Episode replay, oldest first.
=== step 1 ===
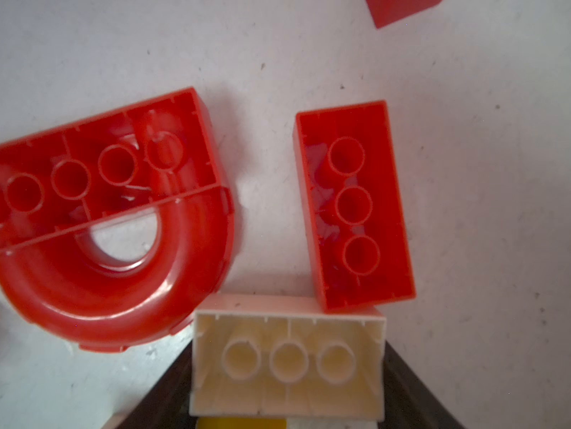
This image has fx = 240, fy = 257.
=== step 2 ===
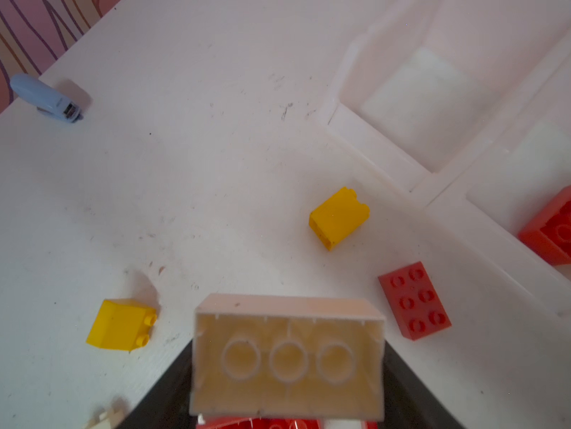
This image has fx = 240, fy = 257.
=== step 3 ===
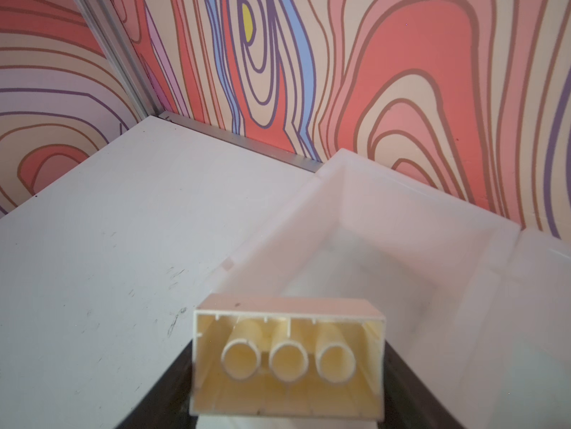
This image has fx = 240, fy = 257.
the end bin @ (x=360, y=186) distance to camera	19.5 centimeters
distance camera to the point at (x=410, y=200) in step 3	16.8 centimeters
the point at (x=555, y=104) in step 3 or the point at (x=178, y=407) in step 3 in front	the point at (x=178, y=407) in step 3
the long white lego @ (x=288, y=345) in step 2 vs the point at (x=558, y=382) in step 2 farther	the point at (x=558, y=382) in step 2
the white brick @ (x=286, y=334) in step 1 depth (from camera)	7.8 centimeters
